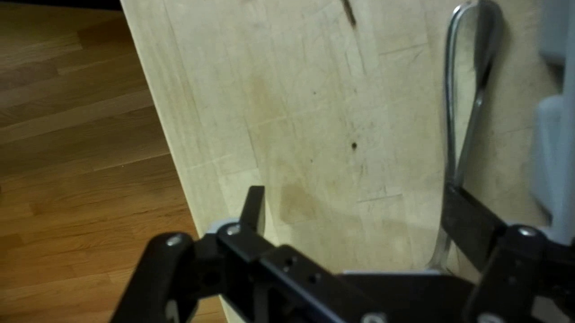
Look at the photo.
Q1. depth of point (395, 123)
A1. 16.2 centimetres

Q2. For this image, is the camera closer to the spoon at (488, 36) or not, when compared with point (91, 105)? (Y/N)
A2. Y

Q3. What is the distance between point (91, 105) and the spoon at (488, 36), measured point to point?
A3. 121.1 centimetres

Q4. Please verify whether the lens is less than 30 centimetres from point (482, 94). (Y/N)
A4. Y

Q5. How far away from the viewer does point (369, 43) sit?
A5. 15.3 centimetres

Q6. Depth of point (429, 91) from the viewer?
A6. 15.7 centimetres

